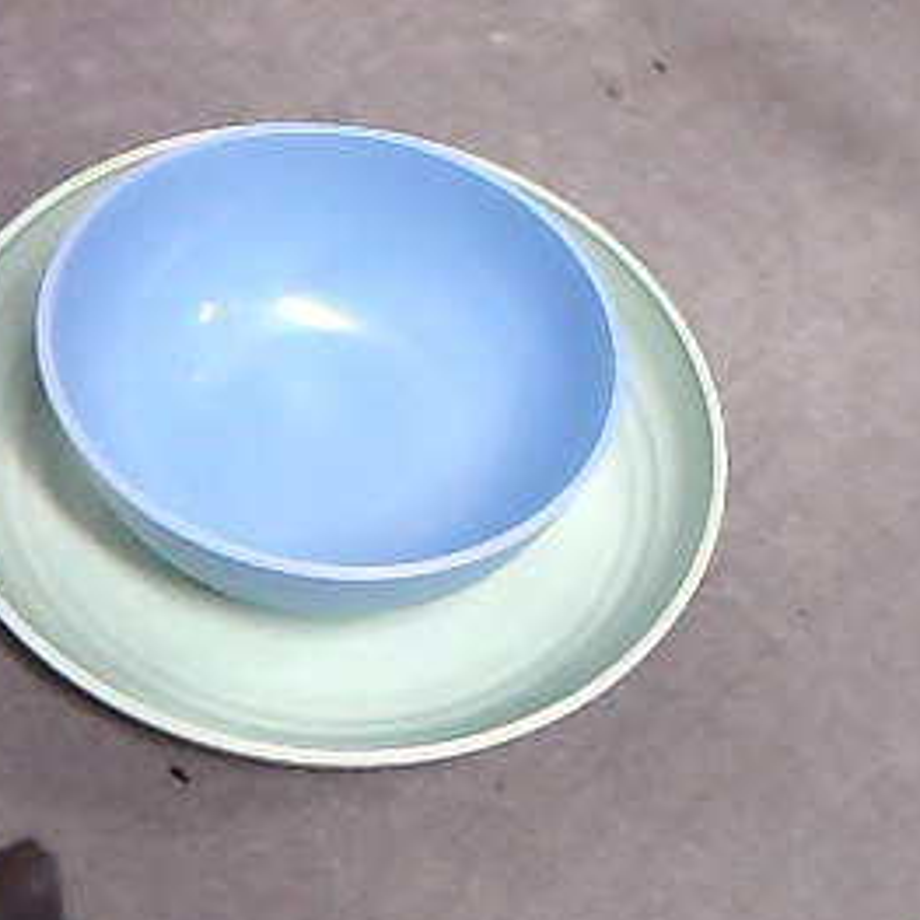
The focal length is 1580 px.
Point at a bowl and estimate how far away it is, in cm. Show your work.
Position in the image: (327, 351)
Endpoints: (157, 159), (501, 560)
Apparent span = sqrt((501 - 157)^2 + (560 - 159)^2) = 528 px
Real span: about 13.4 cm
Distance from the camera = focal length * real span / apparent span = 1580 * 13.4 / 528 = 40.1 cm
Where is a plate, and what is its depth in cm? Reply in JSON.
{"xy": [466, 669], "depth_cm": 39.7}
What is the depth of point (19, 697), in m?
0.369
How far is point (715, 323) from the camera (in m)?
0.487
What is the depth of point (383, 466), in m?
0.424
